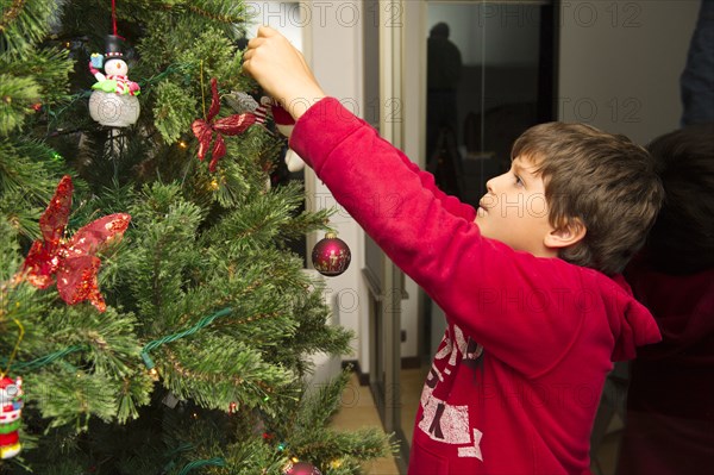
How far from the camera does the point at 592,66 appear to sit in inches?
48.6

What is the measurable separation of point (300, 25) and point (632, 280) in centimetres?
178

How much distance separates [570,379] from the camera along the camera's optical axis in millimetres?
873

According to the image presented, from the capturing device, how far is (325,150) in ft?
2.51

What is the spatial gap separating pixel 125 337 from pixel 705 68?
97 cm

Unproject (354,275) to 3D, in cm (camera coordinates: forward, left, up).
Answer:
(296, 1, -17)

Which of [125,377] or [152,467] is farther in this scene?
[152,467]

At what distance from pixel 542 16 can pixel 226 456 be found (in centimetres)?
104

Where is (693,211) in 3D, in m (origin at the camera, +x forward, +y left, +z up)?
(1.09, -0.57, 0.04)

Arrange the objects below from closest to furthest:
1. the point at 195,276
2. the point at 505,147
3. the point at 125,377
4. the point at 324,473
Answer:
the point at 125,377, the point at 195,276, the point at 324,473, the point at 505,147

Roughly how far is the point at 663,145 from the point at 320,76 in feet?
6.10

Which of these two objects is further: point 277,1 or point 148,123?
point 277,1

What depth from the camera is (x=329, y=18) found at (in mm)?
2721

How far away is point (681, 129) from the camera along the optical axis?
1.10 metres

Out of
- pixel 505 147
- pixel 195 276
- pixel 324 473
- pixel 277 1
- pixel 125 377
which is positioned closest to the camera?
pixel 125 377

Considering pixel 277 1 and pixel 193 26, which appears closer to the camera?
pixel 193 26

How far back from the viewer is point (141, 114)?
89 centimetres

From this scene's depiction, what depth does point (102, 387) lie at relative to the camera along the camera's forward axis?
593 mm

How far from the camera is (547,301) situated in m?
0.80

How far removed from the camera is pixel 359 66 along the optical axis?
2.80 meters

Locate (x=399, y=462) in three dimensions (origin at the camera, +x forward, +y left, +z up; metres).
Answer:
(2.27, -0.15, -0.79)

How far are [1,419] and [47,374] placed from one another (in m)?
0.06

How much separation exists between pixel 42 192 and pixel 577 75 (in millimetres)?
993
